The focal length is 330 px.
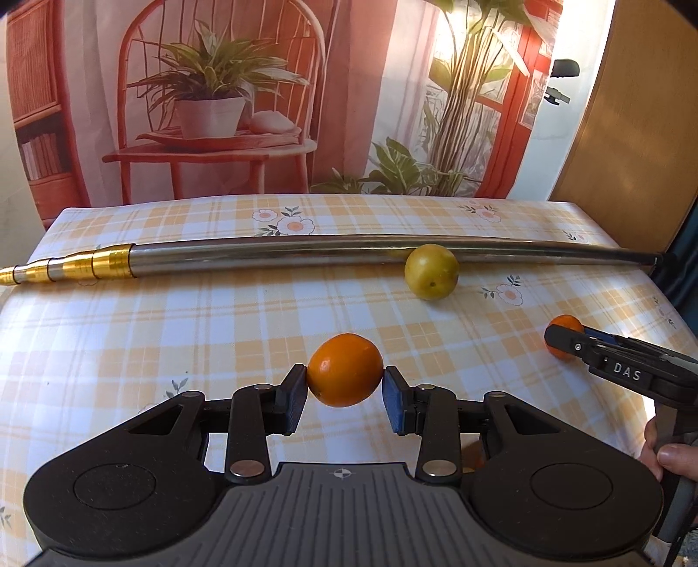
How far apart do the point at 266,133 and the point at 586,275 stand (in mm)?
605

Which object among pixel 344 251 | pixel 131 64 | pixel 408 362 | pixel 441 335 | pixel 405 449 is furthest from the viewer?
pixel 131 64

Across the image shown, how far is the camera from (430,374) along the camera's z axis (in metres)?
0.224

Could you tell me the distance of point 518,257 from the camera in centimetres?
32.1

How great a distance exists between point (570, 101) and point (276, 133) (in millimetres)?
831

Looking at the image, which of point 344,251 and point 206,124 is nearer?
point 344,251

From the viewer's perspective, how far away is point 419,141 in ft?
2.081

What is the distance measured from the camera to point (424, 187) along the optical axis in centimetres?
71.2

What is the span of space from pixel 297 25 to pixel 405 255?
0.483 m

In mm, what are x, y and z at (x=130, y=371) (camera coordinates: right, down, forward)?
(-147, 53, 188)

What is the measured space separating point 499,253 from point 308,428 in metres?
0.259

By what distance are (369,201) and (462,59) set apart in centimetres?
42.3

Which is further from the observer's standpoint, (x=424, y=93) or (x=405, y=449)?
(x=424, y=93)

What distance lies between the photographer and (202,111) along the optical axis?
0.516 metres

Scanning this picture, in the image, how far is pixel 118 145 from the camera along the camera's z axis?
1.686 ft

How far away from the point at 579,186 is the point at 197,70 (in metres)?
0.799

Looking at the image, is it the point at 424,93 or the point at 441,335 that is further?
the point at 424,93

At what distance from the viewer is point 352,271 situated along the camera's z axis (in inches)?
11.31

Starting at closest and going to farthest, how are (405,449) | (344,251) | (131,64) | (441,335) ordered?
(405,449)
(441,335)
(344,251)
(131,64)

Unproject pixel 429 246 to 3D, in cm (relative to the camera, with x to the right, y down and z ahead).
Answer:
(7.1, -3.9, 25.9)

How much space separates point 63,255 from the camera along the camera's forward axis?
25.6 centimetres

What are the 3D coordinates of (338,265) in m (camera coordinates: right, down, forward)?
(-0.004, -0.025, 0.289)

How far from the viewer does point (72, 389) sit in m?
0.165
